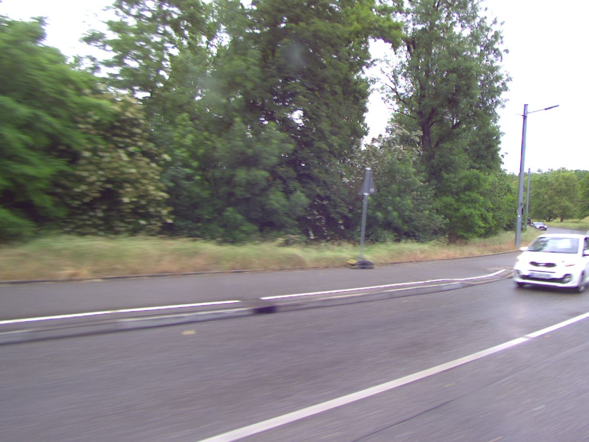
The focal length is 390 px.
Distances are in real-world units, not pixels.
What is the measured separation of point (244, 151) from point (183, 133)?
7.44 ft

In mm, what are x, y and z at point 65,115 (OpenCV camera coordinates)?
(-5966, -2640, 10765)

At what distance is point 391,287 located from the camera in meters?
8.77

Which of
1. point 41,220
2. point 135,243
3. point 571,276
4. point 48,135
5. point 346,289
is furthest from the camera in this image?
point 41,220

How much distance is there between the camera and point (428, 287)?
952 centimetres

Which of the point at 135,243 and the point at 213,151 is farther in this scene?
the point at 213,151

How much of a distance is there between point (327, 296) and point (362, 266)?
421cm

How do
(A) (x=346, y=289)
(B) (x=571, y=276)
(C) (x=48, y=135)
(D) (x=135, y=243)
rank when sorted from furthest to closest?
(C) (x=48, y=135), (B) (x=571, y=276), (D) (x=135, y=243), (A) (x=346, y=289)

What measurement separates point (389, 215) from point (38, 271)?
13598 millimetres

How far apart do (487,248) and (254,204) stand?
12.9 metres

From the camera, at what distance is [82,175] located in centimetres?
1137

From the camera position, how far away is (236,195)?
15.4m

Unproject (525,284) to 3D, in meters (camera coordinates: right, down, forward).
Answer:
(6.40, 1.69, 10.35)

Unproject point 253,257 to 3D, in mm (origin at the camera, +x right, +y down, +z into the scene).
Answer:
(-1069, 940, 10433)

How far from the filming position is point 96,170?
11858 millimetres

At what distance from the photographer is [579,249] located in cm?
1023

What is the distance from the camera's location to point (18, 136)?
32.4 ft

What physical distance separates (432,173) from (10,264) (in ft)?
81.2

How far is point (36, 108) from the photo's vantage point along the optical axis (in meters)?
9.51

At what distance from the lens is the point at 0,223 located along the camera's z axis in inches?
392

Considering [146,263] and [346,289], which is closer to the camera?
[346,289]

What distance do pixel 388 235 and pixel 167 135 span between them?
10.1 metres

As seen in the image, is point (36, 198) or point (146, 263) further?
point (36, 198)
